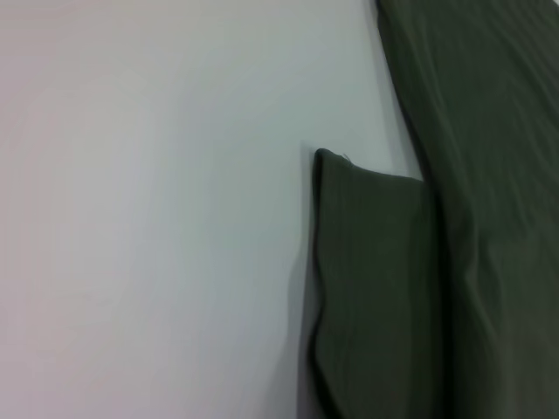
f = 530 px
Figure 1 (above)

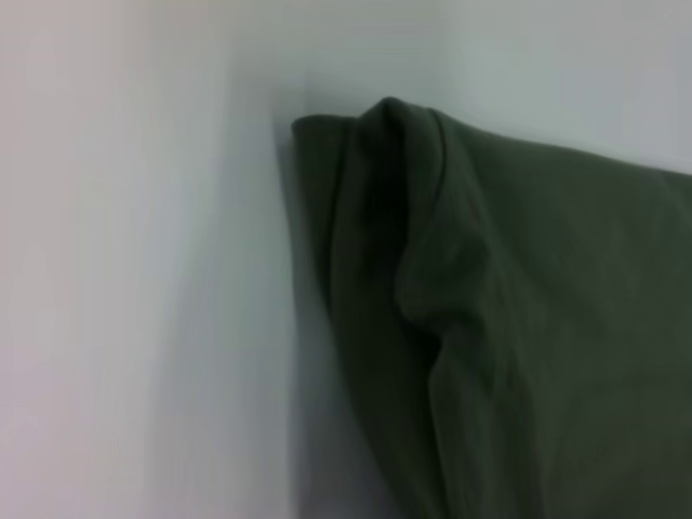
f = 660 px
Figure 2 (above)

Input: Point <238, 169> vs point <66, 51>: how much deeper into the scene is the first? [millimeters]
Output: 23 mm
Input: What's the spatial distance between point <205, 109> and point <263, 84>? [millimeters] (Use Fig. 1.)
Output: 39 mm
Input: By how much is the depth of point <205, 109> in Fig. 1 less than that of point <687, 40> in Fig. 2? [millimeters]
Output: 133 mm
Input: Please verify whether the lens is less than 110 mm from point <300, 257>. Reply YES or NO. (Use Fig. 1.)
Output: NO
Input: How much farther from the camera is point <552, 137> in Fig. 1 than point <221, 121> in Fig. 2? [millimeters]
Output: 262 mm
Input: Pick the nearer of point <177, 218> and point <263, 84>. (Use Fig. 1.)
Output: point <177, 218>
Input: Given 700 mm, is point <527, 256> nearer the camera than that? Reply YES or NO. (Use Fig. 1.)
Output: YES
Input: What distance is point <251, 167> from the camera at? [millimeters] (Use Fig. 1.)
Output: 219 mm
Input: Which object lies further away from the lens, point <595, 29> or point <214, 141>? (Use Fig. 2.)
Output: point <595, 29>
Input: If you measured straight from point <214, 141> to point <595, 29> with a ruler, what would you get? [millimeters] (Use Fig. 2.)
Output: 205 mm
